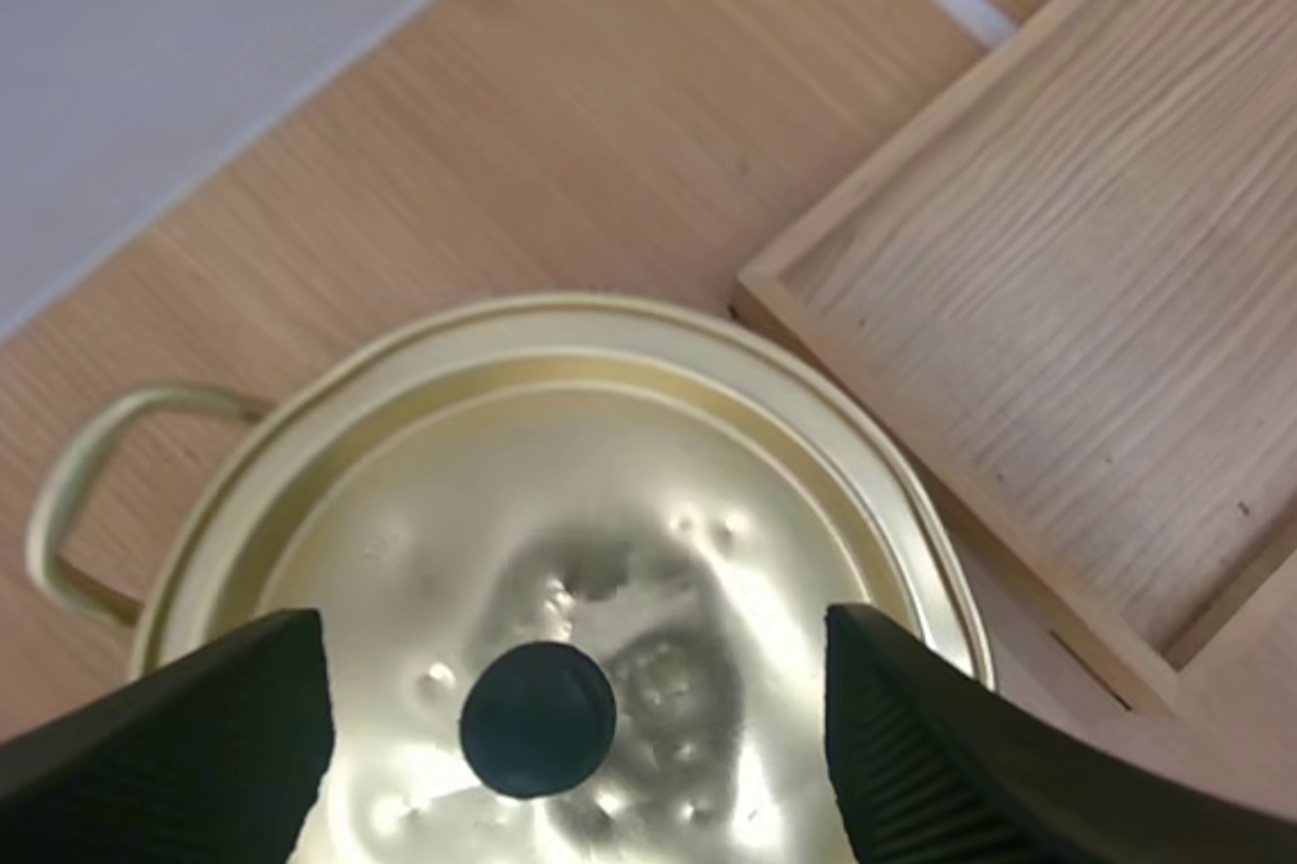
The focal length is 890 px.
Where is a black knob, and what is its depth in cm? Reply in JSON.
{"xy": [536, 720], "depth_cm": 14.5}
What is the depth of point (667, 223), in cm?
27.3
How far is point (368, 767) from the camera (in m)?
0.170
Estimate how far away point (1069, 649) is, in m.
0.242
